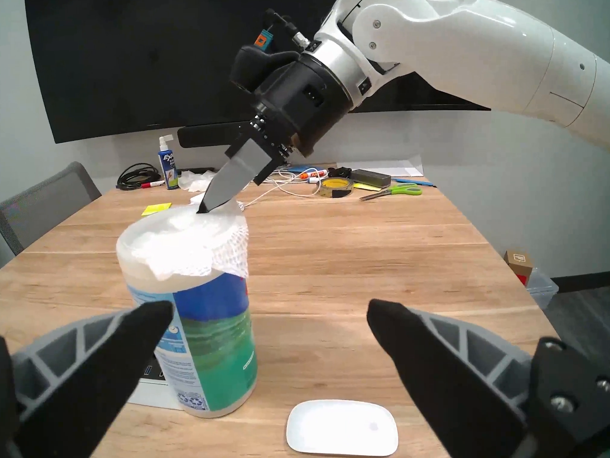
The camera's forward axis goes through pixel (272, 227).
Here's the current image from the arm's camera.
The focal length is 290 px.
> Tell me the x, y and z of the mouse as seen from the camera, in cm, with x right, y down, z forward.
5.7, 20.0, 27.3
> If the camera's axes are x right, y down, z forward, what are the coordinates of the disinfecting wipe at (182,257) relative to the camera, in cm?
-6.4, 2.2, 20.5
